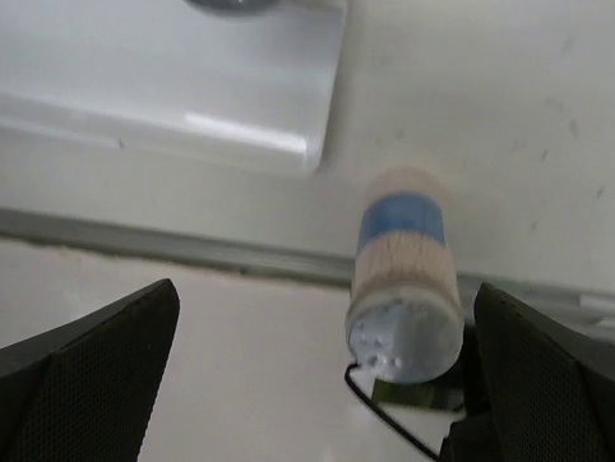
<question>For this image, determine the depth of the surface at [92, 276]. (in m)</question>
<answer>Depth: 0.447 m.</answer>
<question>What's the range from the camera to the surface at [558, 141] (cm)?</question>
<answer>32.5 cm.</answer>
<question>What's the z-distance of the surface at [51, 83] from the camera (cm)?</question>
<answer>36.1 cm, roughly.</answer>
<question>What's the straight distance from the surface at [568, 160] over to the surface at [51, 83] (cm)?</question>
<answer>It's about 36.2 cm.</answer>
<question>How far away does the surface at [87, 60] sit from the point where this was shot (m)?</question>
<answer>Depth: 0.349 m.</answer>
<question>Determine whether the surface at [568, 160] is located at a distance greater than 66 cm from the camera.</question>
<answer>no</answer>
